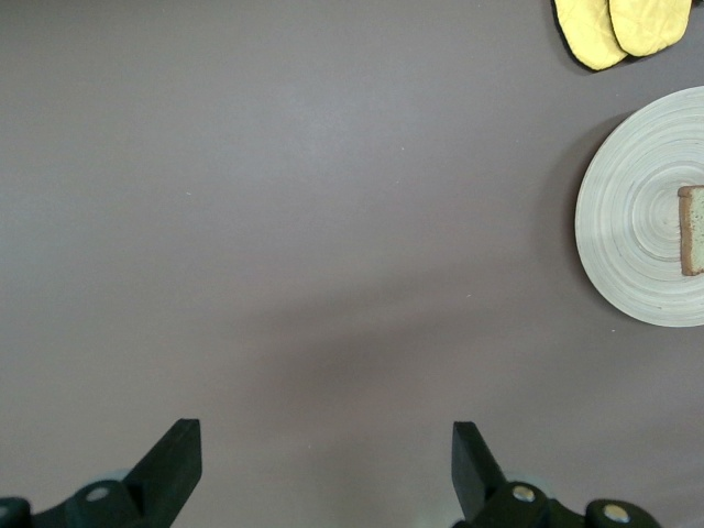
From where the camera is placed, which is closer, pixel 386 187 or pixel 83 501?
pixel 83 501

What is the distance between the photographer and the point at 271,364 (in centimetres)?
58.7

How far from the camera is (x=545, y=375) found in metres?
0.599

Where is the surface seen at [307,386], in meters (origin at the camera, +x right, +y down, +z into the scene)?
(-0.067, 0.164, 0.594)

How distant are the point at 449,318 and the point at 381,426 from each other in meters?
0.183

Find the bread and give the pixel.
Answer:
(691,231)

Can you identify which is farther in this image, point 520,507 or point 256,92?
point 256,92

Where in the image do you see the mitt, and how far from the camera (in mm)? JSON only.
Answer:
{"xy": [615, 29], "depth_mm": 500}

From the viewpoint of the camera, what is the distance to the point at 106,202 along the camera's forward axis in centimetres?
54.7

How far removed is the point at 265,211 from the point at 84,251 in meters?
0.247

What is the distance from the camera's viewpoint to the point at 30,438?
0.601m

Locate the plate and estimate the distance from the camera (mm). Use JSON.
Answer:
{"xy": [627, 220], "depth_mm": 554}

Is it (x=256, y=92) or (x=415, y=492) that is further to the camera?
(x=415, y=492)

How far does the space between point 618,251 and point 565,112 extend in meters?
0.195

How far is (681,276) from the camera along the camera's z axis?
571 mm

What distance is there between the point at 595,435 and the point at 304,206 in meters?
0.531

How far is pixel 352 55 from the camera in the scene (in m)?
0.523

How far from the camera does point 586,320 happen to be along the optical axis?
58.7 cm

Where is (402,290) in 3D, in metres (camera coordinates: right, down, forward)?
(0.063, 0.030, 0.573)

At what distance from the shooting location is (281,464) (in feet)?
2.014
